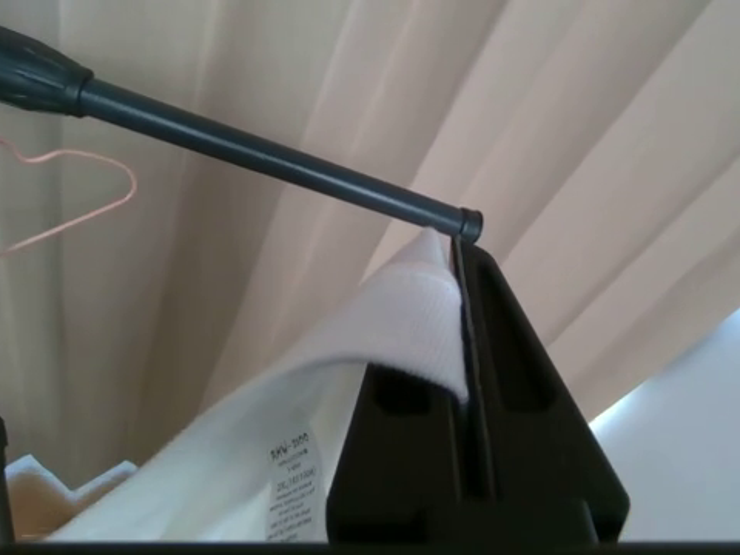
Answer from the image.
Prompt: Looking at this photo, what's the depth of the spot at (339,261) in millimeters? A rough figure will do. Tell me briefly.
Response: 712 millimetres or so.

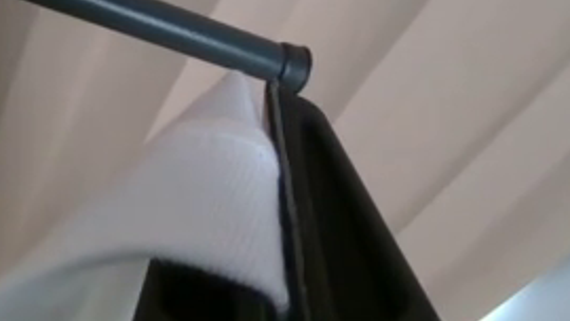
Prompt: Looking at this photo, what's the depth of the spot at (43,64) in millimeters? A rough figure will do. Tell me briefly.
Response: 640 millimetres or so.

